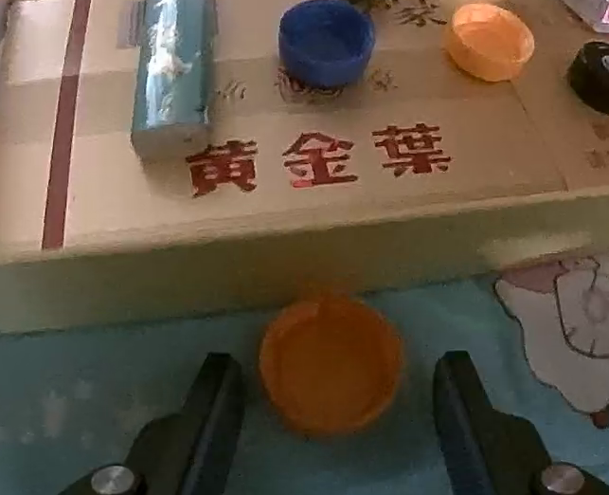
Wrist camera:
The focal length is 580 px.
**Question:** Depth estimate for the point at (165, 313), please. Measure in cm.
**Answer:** 13.1

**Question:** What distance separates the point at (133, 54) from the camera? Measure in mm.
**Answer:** 180

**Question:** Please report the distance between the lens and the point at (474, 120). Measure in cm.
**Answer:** 17.5

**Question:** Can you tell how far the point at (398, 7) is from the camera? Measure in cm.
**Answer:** 20.3

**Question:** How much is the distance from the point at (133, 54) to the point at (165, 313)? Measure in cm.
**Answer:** 9.6

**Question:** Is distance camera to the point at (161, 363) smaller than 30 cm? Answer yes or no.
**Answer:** yes

